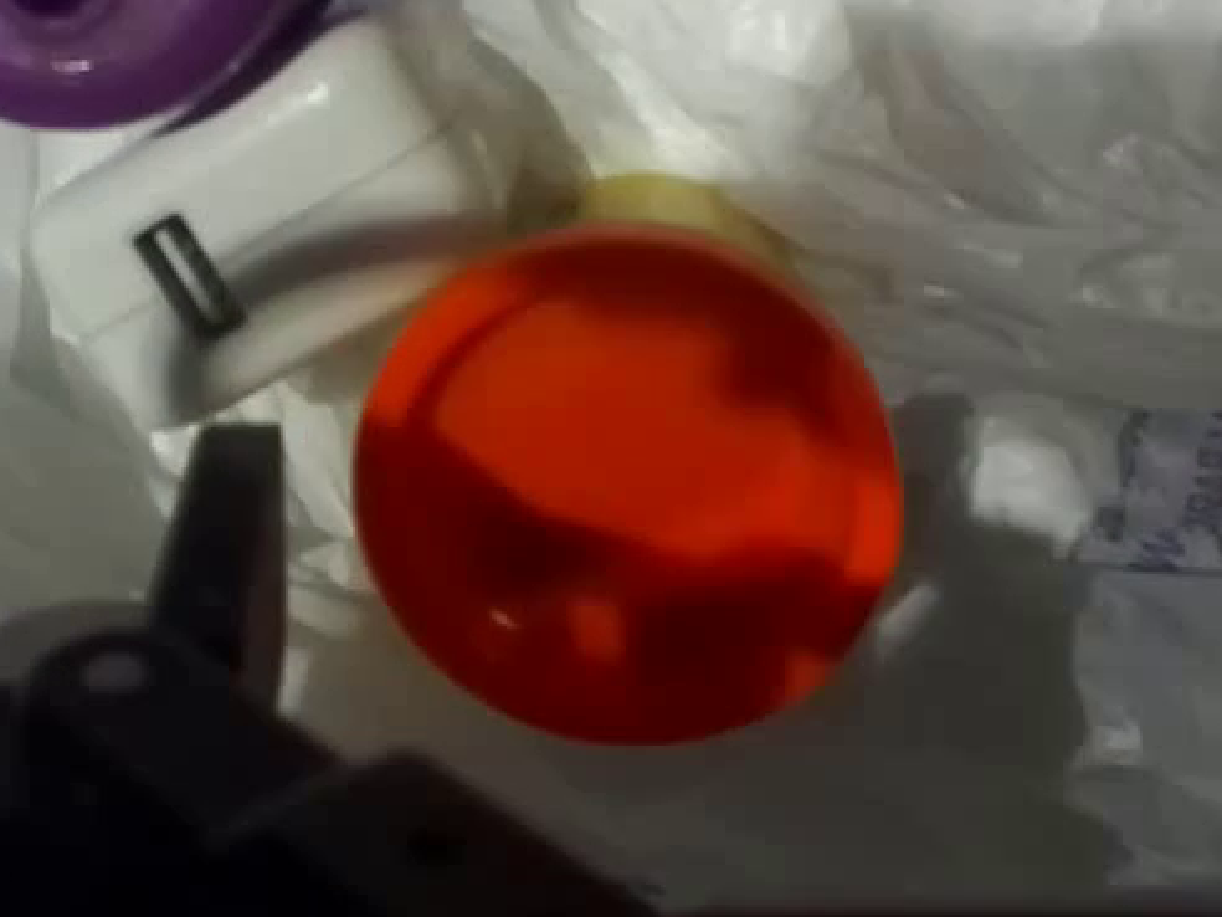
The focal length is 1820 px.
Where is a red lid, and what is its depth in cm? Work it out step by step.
Position in the image: (632, 473)
Opposite edges: (356, 484), (897, 484)
Apparent size = 897 - 356 = 541 px
Real size ≈ 5.0 cm
Depth = focal length × real size / apparent size = 1820 × 5.0 / 541 = 16.8 cm
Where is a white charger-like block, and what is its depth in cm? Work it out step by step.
Position in the image: (267, 232)
Opposite edges: (72, 345), (446, 123)
Apparent size = √((446 - 72)² + (345 - 123)²) = 435 px
Real size ≈ 4.4 cm
Depth = focal length × real size / apparent size = 1820 × 4.4 / 435 = 18.4 cm
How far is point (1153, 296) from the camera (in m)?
0.206
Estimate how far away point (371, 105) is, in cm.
17.4
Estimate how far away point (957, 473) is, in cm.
21.1
